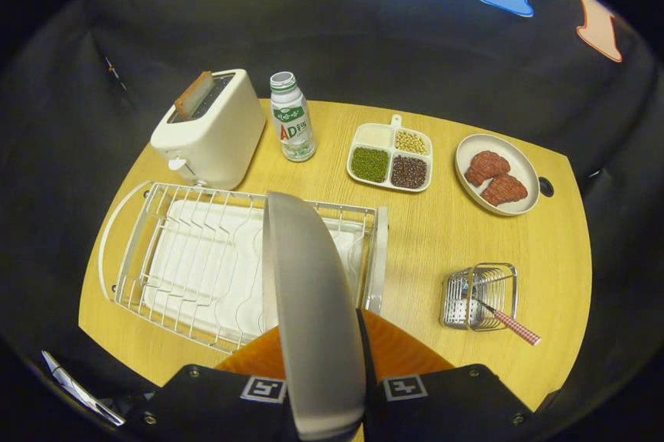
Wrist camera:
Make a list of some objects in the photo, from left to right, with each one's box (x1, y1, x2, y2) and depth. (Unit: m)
- white dish rack: [111, 183, 387, 353]; 0.358 m
- white divided tray: [140, 199, 371, 345]; 0.356 m
- white toaster: [151, 69, 265, 190]; 0.308 m
- bread slice: [175, 71, 215, 120]; 0.302 m
- white green bottle: [270, 72, 316, 162]; 0.355 m
- white plate: [455, 134, 540, 216]; 0.424 m
- brown meat patty: [465, 151, 510, 186]; 0.422 m
- brown meat patty: [481, 174, 528, 206]; 0.394 m

